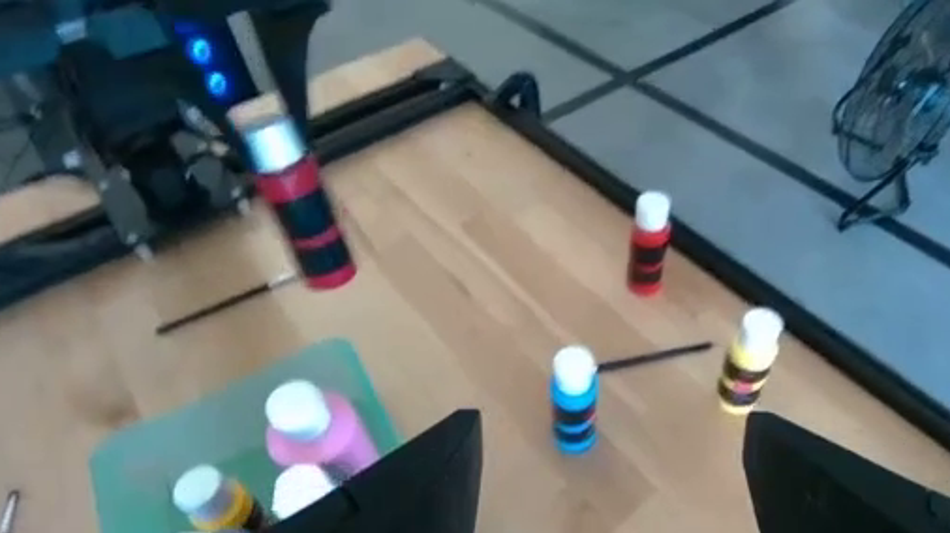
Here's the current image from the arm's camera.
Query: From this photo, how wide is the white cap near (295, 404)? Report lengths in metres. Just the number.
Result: 0.032
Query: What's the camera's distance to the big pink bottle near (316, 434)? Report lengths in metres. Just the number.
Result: 0.320
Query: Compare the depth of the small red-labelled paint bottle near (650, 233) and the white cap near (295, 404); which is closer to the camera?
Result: white cap
